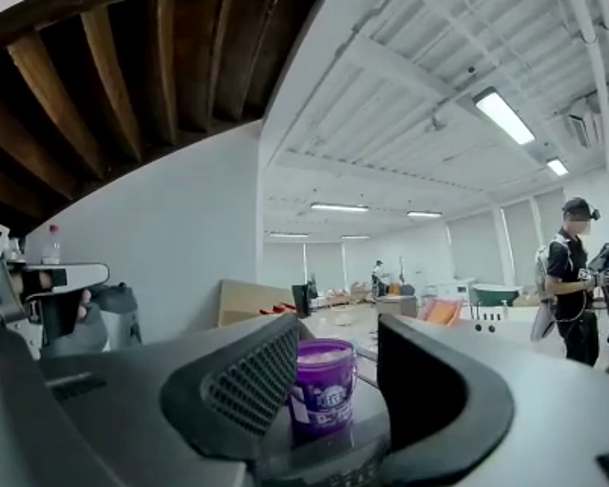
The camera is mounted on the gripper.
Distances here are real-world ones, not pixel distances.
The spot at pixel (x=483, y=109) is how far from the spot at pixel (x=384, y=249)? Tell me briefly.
4.74 m
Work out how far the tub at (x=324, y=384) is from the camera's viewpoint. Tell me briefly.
0.40 m, roughly.
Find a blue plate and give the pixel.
There isn't a blue plate in this view.
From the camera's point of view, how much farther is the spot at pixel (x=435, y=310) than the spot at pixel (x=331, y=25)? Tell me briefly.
It's 2.27 m farther away.
